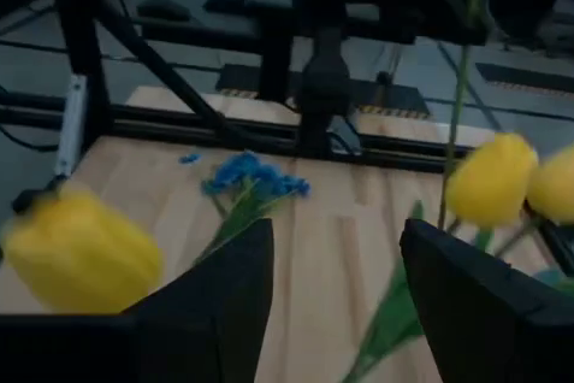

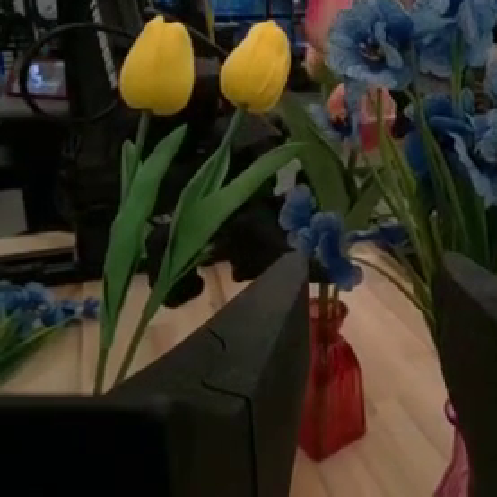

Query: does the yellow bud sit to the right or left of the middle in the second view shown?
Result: left
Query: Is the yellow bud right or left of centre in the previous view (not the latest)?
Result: right
